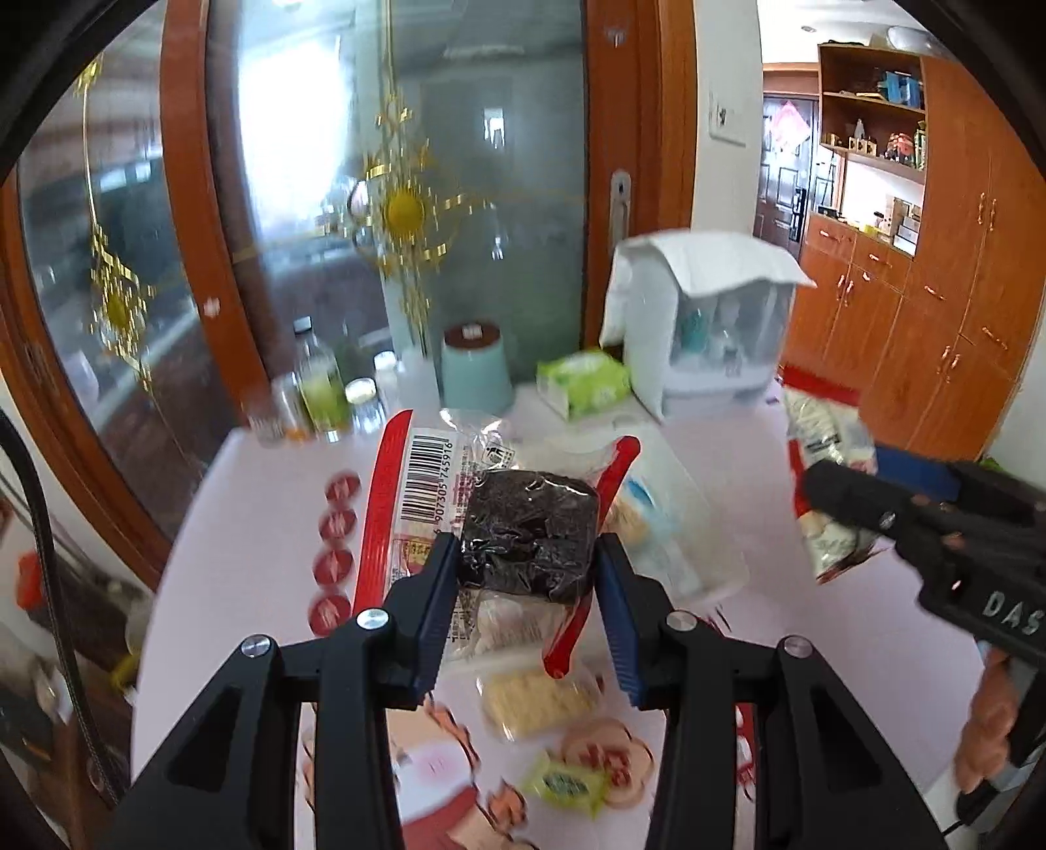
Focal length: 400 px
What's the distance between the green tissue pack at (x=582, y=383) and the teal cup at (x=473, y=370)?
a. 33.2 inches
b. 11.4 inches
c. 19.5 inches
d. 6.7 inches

d. 6.7 inches

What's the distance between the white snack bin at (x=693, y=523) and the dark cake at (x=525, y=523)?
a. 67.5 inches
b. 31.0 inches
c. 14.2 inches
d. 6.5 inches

c. 14.2 inches

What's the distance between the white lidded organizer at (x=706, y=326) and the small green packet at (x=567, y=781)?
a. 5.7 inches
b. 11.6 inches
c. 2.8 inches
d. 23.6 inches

d. 23.6 inches

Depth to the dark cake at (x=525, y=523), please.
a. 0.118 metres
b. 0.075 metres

a. 0.118 metres

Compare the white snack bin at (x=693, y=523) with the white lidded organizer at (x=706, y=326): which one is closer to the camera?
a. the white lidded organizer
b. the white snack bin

b. the white snack bin

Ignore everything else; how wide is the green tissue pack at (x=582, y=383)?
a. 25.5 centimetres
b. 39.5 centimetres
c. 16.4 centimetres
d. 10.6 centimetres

d. 10.6 centimetres

